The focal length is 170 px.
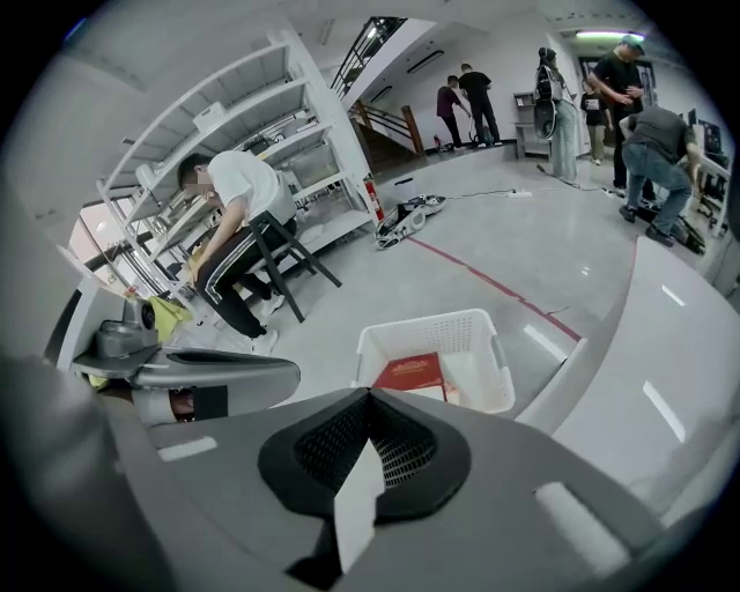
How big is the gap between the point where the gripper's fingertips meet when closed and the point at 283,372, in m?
0.057

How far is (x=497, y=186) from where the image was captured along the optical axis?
1.390m

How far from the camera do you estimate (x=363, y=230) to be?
1719 mm

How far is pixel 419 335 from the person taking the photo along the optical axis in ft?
1.649

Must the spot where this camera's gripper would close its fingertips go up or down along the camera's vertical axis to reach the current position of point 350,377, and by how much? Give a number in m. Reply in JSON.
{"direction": "down", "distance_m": 0.246}

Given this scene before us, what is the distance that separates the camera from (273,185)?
743 mm

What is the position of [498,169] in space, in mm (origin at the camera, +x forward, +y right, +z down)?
(1818, 1854, -1900)

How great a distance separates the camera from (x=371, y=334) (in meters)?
0.520

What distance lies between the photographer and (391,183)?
1.772 meters

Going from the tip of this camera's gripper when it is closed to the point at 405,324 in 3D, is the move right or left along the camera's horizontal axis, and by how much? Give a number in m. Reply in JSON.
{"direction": "right", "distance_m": 0.105}

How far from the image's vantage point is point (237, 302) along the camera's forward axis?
0.781 meters

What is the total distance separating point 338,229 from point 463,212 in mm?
1080

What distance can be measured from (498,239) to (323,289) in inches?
46.13

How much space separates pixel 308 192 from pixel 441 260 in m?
1.100

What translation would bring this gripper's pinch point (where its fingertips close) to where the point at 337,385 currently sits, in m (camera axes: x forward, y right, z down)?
(0.547, -0.124, 0.283)

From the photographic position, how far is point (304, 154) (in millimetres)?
1076

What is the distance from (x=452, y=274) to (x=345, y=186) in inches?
62.95

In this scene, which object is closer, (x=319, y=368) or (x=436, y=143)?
(x=319, y=368)

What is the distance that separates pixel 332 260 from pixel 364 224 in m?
0.654

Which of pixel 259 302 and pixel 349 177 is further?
pixel 259 302

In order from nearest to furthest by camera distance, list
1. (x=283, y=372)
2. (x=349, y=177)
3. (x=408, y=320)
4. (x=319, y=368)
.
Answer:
(x=283, y=372) < (x=408, y=320) < (x=319, y=368) < (x=349, y=177)

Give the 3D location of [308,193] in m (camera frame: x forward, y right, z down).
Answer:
(1.190, -0.478, -0.835)

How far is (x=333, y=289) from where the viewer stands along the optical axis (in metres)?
1.148

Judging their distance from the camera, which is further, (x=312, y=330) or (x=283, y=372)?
(x=312, y=330)

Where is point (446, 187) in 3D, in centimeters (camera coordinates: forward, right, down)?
(181.8, 93.9, -138.7)

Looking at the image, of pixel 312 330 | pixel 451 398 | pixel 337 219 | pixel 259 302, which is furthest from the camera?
pixel 337 219

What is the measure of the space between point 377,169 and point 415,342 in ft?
13.497
